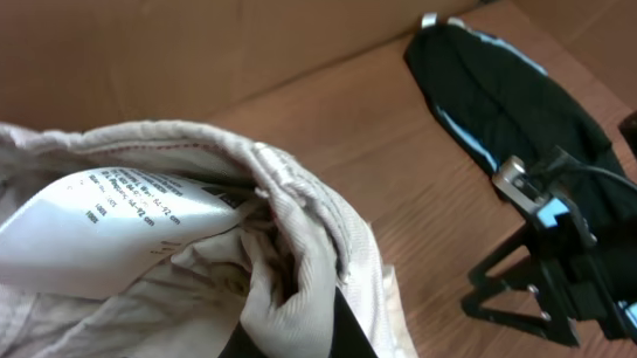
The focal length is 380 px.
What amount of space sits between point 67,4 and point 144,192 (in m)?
0.246

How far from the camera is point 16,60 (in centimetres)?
29.4

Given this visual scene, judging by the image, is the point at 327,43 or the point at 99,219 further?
the point at 327,43

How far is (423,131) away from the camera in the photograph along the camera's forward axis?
0.621 meters

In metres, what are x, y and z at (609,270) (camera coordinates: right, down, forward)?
(0.207, 0.065, 0.276)

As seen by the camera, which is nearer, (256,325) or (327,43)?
(256,325)

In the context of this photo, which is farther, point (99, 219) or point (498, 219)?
point (498, 219)

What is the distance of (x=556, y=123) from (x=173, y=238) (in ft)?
2.181

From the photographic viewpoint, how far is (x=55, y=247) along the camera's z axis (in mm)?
120

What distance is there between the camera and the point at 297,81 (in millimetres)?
611

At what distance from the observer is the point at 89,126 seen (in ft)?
1.359

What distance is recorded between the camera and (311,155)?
55.3cm

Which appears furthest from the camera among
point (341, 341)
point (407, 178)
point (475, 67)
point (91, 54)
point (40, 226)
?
point (475, 67)

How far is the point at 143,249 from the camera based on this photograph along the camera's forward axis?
131mm

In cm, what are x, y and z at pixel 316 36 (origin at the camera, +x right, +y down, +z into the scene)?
(-0.4, -20.4, 53.9)

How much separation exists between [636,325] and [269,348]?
0.670 metres

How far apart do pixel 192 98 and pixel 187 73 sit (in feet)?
0.180

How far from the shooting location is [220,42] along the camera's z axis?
0.425 metres

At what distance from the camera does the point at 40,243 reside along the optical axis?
0.389ft

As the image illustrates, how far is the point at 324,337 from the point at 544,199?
10.97 inches

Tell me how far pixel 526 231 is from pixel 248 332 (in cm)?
33.4

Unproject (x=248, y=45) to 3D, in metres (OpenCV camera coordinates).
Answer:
(-0.087, -0.165, 0.460)

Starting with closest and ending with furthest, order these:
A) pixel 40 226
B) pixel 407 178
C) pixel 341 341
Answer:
pixel 341 341, pixel 40 226, pixel 407 178
